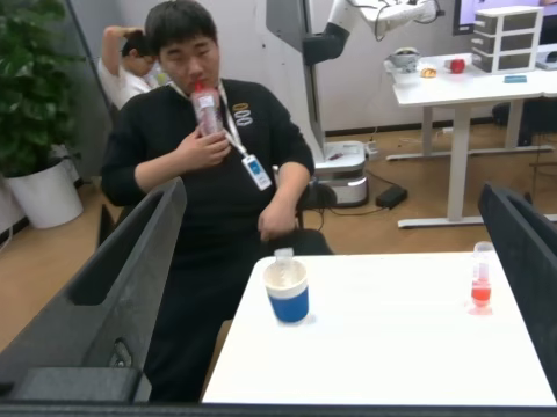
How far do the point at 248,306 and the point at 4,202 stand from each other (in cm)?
280.8

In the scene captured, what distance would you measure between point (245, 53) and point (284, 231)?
2573mm

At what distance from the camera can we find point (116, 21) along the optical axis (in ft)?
10.14

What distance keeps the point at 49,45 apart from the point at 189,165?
218.1 cm

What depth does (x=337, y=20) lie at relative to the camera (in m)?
1.87

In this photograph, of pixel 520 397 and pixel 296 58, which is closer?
pixel 520 397

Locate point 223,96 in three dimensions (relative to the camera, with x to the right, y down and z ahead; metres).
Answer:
(-0.170, -0.350, 1.182)

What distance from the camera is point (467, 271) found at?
0.66m

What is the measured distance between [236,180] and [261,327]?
1.811 ft

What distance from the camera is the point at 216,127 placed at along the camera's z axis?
3.372 ft

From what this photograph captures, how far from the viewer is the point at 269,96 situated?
1.26m

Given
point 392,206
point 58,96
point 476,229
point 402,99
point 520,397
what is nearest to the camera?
point 520,397

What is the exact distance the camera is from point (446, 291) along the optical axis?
62.3cm

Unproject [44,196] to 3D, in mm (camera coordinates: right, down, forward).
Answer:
(-1631, -86, 2705)

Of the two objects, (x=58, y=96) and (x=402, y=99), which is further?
(x=58, y=96)

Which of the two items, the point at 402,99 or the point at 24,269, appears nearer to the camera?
the point at 402,99

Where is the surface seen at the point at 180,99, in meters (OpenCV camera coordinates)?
(-0.288, -0.325, 1.128)

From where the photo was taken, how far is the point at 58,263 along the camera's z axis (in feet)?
7.75

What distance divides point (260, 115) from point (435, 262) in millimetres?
740

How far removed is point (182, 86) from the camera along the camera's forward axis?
3.554ft

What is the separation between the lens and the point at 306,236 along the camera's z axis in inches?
42.74

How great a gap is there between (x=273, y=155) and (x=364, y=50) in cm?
232.2

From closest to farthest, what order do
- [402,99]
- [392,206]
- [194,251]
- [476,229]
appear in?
[194,251], [402,99], [476,229], [392,206]
